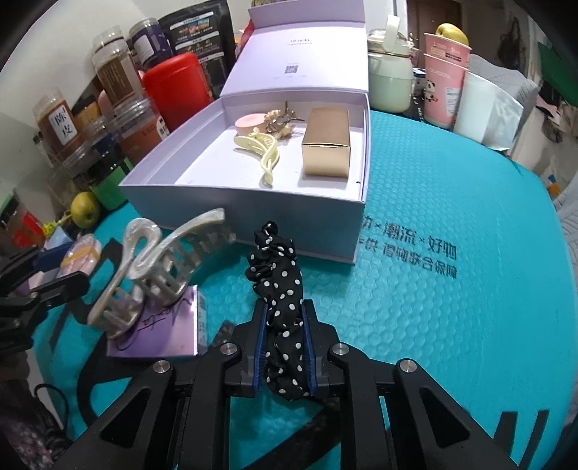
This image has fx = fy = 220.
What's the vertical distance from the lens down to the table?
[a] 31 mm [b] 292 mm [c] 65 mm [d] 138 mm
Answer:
d
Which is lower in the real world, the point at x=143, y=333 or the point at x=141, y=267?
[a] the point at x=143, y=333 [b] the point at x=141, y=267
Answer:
a
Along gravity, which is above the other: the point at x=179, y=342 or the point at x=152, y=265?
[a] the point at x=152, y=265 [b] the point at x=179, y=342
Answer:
a
